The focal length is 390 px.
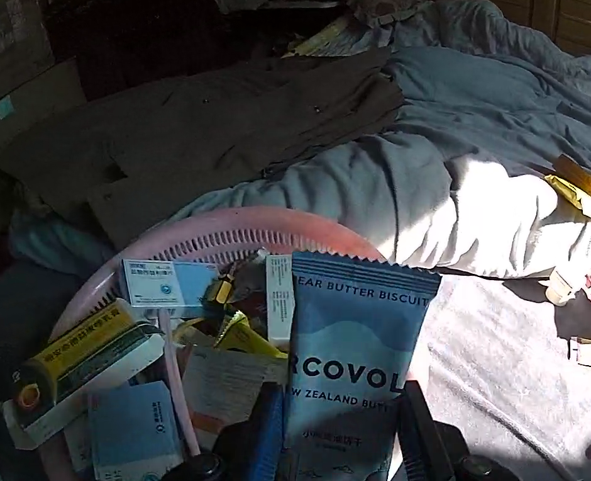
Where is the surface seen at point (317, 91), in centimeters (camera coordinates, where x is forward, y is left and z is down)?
(64.6, -3.3, -26.1)

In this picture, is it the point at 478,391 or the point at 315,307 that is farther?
the point at 478,391

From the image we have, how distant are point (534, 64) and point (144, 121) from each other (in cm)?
108.0

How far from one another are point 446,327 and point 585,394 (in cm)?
18.8

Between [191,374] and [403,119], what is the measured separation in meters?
0.60

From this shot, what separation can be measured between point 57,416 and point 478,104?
0.88 m

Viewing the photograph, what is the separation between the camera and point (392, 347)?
104mm

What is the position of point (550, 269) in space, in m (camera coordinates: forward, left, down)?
(0.436, -0.336, 0.029)

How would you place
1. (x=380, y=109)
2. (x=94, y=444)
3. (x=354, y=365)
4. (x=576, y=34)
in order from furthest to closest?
(x=576, y=34) > (x=380, y=109) > (x=94, y=444) > (x=354, y=365)

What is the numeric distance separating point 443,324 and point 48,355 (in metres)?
0.41

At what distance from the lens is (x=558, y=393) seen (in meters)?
0.33

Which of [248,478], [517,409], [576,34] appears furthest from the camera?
[576,34]

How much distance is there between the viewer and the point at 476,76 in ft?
2.58

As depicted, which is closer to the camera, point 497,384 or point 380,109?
point 497,384

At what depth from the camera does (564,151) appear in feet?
2.04

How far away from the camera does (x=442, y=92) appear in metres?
0.77

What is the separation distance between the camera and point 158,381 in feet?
0.88

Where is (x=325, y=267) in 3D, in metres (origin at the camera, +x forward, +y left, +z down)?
(0.110, -0.009, 0.008)

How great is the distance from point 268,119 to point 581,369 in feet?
1.86

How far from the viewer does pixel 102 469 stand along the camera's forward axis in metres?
0.20

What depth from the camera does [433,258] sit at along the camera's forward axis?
457 millimetres

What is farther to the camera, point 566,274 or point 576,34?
point 576,34

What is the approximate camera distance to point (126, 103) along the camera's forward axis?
0.64 meters
